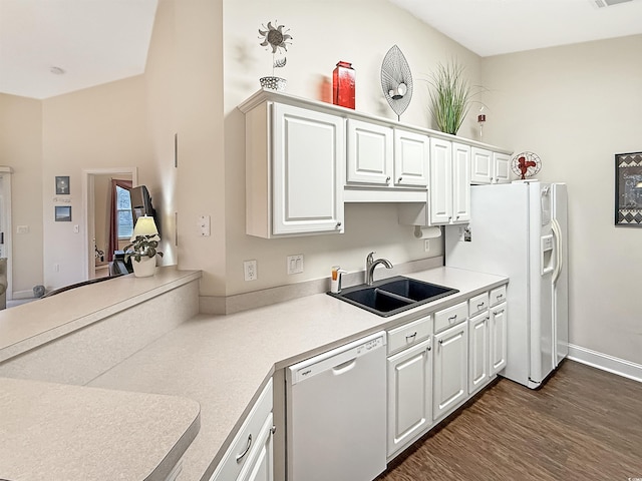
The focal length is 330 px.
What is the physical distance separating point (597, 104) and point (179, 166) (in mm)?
3638

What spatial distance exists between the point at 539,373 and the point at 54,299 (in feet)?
10.7

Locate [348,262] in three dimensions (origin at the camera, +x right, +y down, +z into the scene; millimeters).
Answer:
(207, 162, 2480)

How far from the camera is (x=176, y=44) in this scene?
201 centimetres

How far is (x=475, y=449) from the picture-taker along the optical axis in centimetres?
203

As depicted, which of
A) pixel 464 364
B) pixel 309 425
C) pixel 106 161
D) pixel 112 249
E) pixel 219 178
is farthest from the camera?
pixel 112 249

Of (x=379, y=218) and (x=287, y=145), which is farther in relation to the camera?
(x=379, y=218)

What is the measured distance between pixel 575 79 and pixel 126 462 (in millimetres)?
4218

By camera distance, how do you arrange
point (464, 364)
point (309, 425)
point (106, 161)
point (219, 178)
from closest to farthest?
point (309, 425)
point (219, 178)
point (464, 364)
point (106, 161)

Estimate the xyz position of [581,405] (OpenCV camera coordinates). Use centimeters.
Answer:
(196, 124, 248)

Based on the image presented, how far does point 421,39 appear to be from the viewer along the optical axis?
3.02 m

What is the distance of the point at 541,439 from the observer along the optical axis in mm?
2113

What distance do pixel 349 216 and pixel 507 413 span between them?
71.5 inches

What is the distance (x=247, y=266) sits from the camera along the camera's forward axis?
1.97 m

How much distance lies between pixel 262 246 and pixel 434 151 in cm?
151

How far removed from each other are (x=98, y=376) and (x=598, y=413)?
124 inches

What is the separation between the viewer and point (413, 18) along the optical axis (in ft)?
9.64

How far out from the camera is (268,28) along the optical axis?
1833 mm

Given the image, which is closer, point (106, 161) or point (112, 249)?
point (106, 161)

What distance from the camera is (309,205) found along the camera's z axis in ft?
5.92

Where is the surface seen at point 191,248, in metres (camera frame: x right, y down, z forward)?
(-0.78, 0.05, 1.98)

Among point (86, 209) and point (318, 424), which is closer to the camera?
point (318, 424)

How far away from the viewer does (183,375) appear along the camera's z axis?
1.22m
